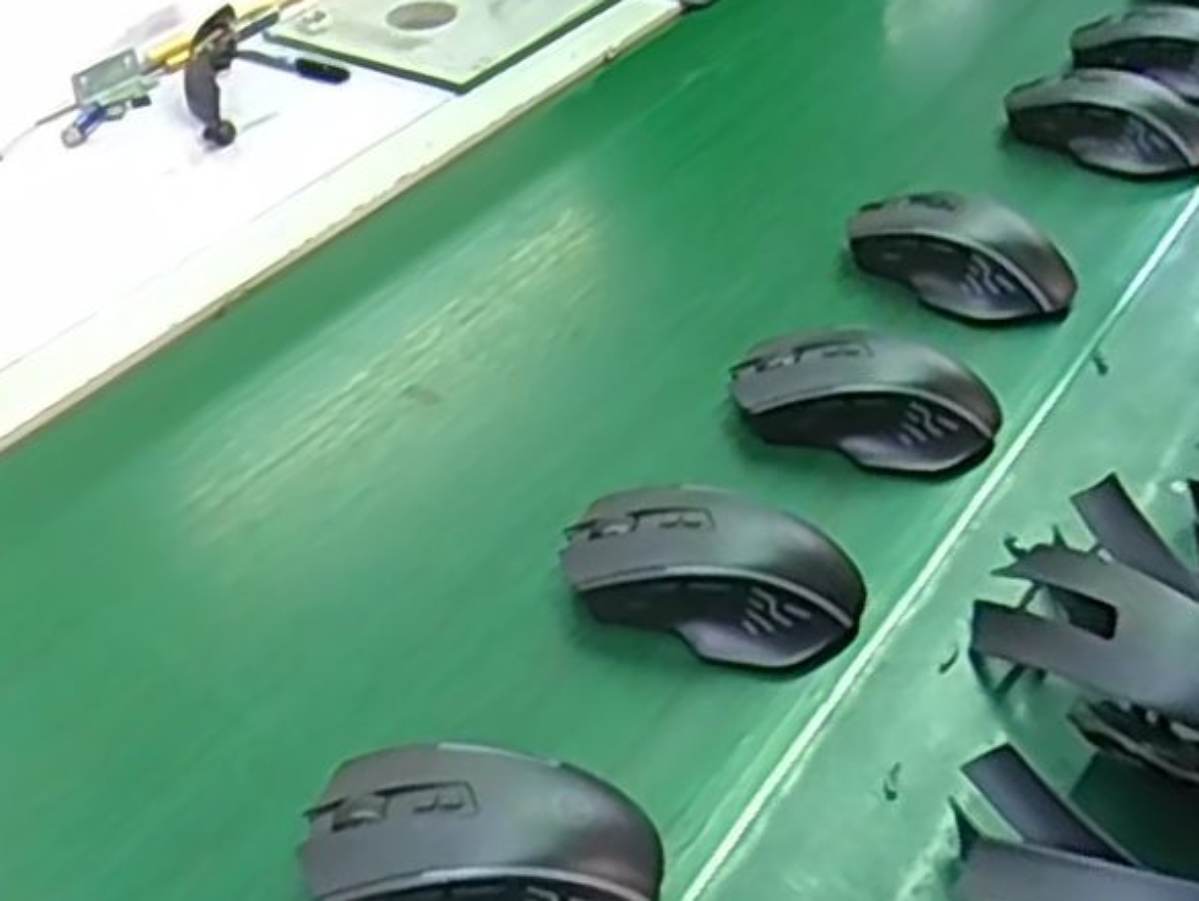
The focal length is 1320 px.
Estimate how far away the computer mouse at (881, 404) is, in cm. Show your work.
Opposite edges: (737, 363), (999, 436)
Actual size ≈ 12.7 cm
Size in pixels = sqrt((999 - 737)^2 + (436 - 363)^2) = 272 px
Distance from the camera = focal length * actual size / size in pixels = 1320 * 12.7 / 272 = 61.6 cm
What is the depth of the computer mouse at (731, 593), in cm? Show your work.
Opposite edges: (566, 531), (859, 629)
Actual size ≈ 12.5 cm
Size in pixels = sqrt((859 - 566)^2 + (629 - 531)^2) = 309 px
Distance from the camera = focal length * actual size / size in pixels = 1320 * 12.5 / 309 = 53.4 cm
